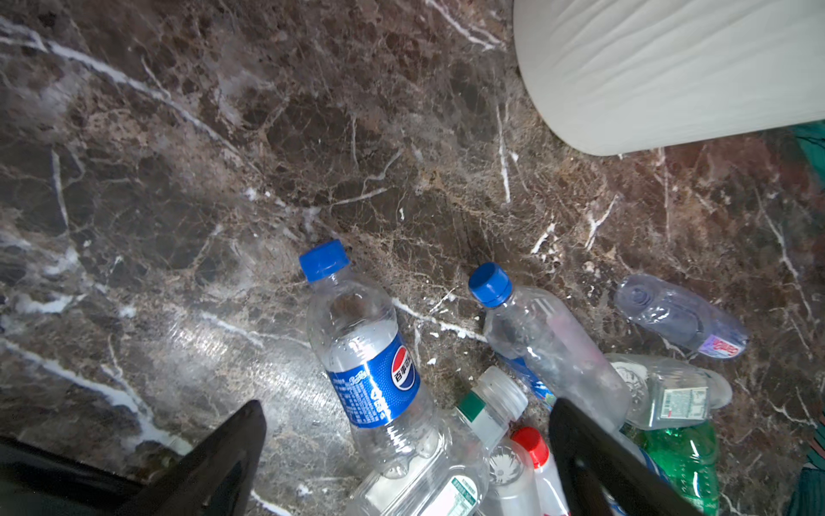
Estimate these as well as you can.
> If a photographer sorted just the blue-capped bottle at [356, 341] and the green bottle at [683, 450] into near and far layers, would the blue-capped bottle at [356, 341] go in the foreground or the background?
the foreground
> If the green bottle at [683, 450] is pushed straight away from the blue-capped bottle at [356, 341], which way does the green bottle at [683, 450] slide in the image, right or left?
right
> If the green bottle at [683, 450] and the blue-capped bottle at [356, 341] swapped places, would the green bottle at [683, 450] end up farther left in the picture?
yes
